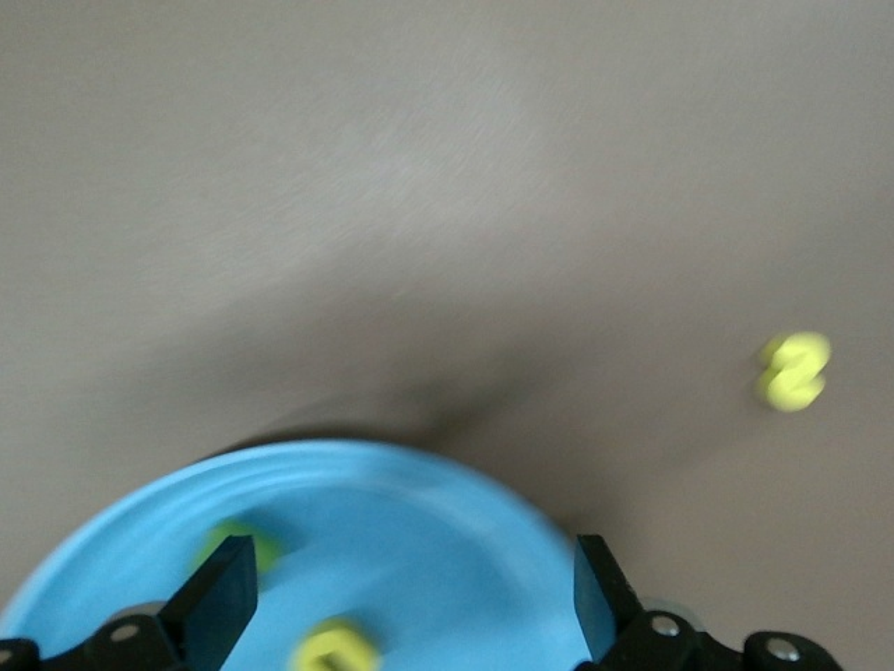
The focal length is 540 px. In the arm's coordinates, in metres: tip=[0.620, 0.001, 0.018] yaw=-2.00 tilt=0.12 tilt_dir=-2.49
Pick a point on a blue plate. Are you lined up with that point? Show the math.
Blue plate: pixel (405, 544)
Going straight down, the gripper lands at: (414, 515)
Gap right in the image ≈ -0.004 m
Gap up in the image ≈ -0.012 m
Image right, in the arm's axes = (cos(yaw), sin(yaw)) = (cos(-2.00), sin(-2.00)) = (-0.416, -0.909)
Image up, in the arm's axes = (-sin(yaw), cos(yaw)) = (0.909, -0.416)
Move = gap right × image right + gap up × image up = -0.004 × (-0.416, -0.909) + (-0.012) × (0.909, -0.416) = (-0.009, 0.009) m
New position = tip + move = (0.620, 0.001) + (-0.009, 0.009) = (0.611, 0.010) m
Length of the move = √((-0.009)² + 0.009²) = 0.013 m
Lined up (within 0.02 m)? 0.013 < 0.02, so yes
